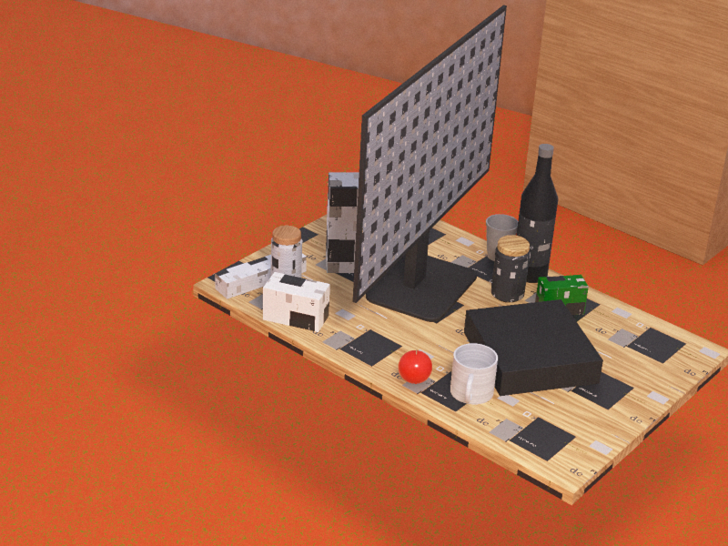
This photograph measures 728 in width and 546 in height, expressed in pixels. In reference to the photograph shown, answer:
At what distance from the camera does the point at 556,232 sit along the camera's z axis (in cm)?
483.4

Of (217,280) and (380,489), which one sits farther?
(380,489)

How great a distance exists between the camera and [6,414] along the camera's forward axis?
3826 mm

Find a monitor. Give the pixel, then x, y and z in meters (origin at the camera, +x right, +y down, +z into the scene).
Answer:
[425, 173], at (0.119, -0.194, 2.636)

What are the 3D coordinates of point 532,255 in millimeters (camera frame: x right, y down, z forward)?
(351, -37, 2819)

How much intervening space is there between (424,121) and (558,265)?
217.9 cm

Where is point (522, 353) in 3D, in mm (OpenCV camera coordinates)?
(297, 151, 2541)

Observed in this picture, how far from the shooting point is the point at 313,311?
2643mm

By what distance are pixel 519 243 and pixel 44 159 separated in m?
2.846

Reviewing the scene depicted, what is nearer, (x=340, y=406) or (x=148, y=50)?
(x=340, y=406)

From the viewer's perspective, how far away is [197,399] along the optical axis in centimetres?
392.6

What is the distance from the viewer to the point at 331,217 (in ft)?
9.118

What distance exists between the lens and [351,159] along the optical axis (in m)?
5.235

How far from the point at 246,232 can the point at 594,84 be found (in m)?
1.313

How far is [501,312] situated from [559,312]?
0.374 ft

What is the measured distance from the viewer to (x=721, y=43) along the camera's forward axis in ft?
14.143

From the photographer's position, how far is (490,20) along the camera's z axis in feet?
8.921

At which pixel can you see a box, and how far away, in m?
[296, 301], 2.644 m

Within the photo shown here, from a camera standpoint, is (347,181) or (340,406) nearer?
(347,181)
